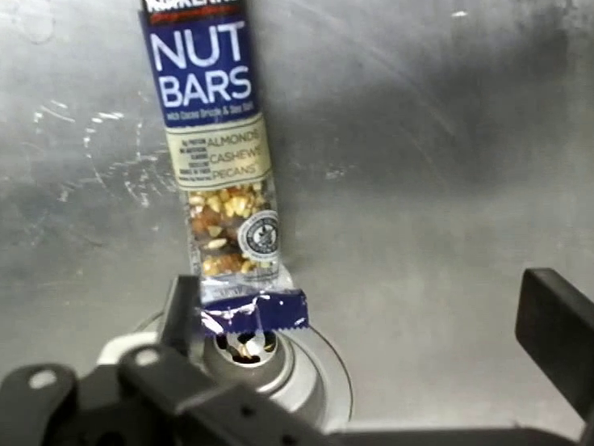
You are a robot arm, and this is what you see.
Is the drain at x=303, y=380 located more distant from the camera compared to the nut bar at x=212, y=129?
yes
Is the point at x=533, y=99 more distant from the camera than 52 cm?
no
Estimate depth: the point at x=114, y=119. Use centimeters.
22.2
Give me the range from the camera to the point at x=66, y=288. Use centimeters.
25.4
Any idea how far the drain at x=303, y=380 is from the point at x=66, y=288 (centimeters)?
12.3
